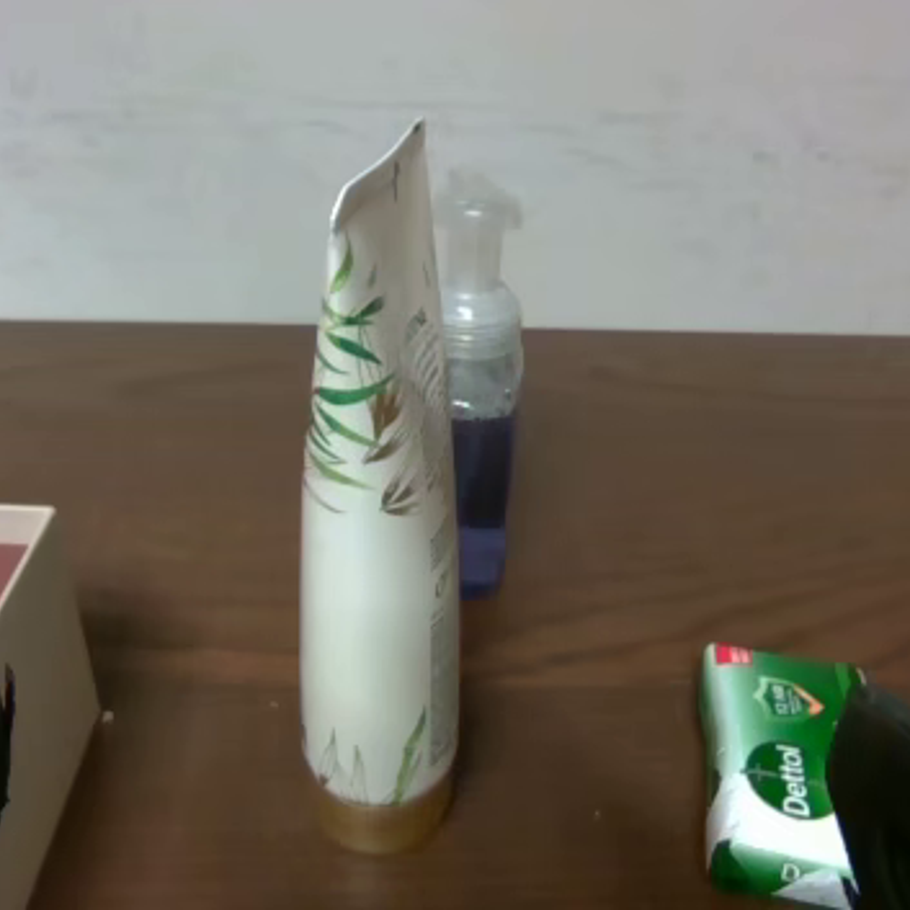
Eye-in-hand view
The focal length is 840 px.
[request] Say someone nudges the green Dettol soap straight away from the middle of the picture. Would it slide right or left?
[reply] right
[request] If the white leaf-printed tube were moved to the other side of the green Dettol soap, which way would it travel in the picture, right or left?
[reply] right
